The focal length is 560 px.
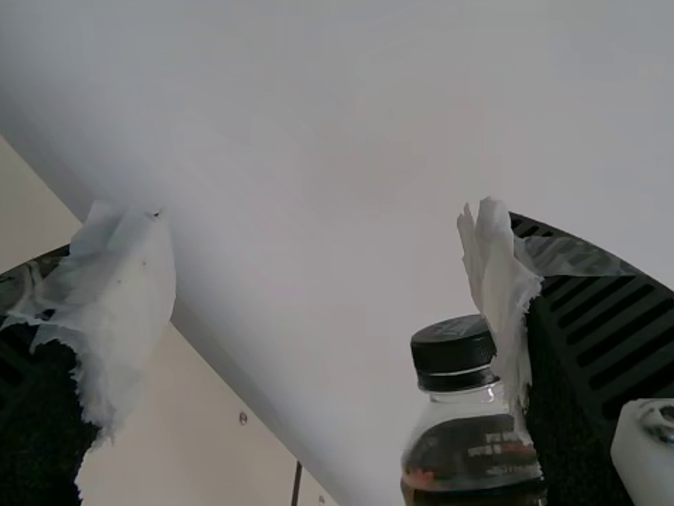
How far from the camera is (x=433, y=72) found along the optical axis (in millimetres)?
406

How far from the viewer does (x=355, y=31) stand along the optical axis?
0.39 m

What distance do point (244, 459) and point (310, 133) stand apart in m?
0.41

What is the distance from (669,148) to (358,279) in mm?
309

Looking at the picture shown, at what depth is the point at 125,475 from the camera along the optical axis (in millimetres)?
498

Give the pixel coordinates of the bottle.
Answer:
[471,491]

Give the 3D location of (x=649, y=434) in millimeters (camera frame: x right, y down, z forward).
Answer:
(37, 22, 65)

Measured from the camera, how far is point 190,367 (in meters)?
0.60

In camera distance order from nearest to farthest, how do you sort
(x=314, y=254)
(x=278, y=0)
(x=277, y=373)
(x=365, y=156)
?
1. (x=278, y=0)
2. (x=365, y=156)
3. (x=314, y=254)
4. (x=277, y=373)

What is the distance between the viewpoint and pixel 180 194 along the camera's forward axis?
51.5cm

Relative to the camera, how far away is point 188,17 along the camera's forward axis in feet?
1.29

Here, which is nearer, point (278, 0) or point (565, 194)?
point (278, 0)

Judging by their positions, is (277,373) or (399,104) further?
(277,373)

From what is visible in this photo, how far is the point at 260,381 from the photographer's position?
72.1cm

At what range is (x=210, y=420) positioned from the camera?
0.61 metres

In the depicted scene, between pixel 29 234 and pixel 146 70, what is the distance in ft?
0.51

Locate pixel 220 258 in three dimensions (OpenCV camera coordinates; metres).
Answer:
(-0.117, 0.005, 0.571)

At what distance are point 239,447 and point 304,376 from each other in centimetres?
11.1
